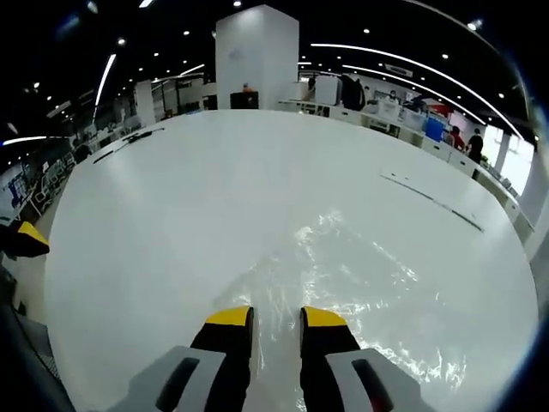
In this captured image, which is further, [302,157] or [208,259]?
[302,157]

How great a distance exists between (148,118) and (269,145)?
5.28 meters

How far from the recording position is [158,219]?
20.2 centimetres

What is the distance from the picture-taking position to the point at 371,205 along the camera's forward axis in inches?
9.24

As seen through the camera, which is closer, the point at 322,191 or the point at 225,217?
the point at 225,217

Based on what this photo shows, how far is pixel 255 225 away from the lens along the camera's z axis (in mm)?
199

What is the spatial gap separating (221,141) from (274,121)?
1.085ft

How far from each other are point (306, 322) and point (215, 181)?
0.25m

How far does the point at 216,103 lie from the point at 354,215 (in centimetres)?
279.3

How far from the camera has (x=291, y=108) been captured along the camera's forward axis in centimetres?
221.4

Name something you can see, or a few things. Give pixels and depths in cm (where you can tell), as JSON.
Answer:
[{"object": "white table", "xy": [171, 189], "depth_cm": 26.0}, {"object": "thin flat strip", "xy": [433, 200]}, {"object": "clear plastic zip bag", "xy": [360, 275]}]

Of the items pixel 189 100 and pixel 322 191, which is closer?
pixel 322 191

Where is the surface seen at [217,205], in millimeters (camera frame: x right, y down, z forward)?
(-75, -17, 226)

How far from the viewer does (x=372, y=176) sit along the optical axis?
1.022 ft

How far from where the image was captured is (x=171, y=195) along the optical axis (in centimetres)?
24.6

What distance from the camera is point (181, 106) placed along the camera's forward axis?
402.9 cm

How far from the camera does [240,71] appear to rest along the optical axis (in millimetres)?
1729

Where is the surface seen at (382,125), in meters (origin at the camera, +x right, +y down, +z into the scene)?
(2.200, -1.926, 2.903)
